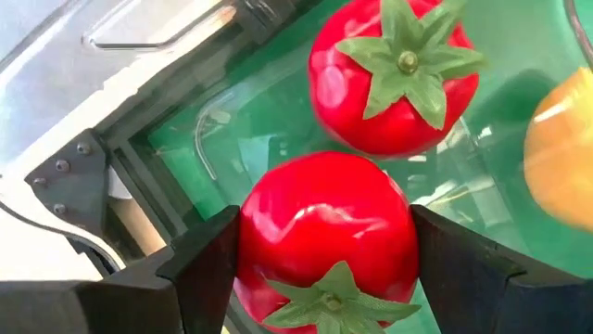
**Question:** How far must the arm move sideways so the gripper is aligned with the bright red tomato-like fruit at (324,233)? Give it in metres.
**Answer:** Left: 0.003 m

